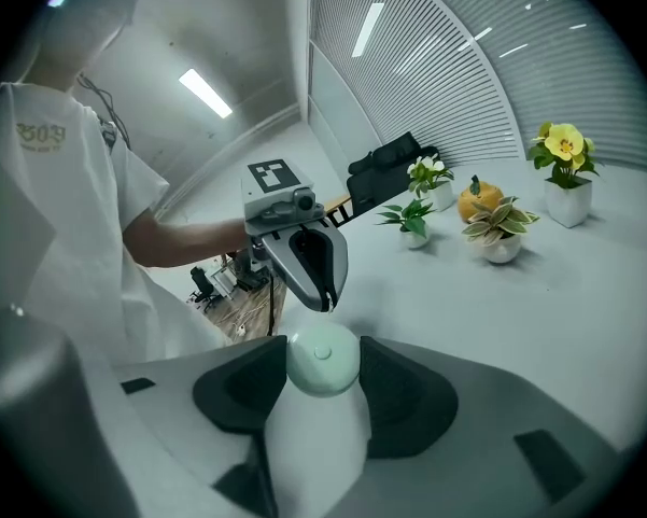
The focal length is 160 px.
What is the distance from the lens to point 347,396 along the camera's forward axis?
0.464 feet

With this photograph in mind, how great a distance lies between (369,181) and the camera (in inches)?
45.76

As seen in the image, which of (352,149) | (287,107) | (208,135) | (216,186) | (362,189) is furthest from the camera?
(216,186)

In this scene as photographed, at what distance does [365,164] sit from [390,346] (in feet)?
5.913

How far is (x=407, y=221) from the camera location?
0.872ft

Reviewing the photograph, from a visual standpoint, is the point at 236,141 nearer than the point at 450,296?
No

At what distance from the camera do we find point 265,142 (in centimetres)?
305.3

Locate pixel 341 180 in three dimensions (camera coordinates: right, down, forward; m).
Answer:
(0.388, -1.660, 3.215)

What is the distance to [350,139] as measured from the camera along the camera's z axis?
175.1 cm

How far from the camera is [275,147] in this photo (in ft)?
10.193

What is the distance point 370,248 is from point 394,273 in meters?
0.142

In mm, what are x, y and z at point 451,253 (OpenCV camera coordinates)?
(219, -9, 236)

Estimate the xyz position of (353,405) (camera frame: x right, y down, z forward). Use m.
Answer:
(0.031, 0.148, 0.130)

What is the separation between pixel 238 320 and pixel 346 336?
2.503m

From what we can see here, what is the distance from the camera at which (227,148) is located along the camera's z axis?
275.0 cm

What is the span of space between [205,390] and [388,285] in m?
0.268

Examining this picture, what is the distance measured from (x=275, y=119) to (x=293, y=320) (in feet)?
13.174

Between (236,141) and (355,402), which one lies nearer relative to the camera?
(355,402)

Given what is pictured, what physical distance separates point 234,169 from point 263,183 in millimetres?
4021

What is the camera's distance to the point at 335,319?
25.8 centimetres

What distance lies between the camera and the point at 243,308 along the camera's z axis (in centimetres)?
239.6

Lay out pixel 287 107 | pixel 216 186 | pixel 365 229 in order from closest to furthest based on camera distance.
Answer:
pixel 365 229
pixel 287 107
pixel 216 186

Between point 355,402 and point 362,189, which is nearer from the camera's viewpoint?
point 355,402
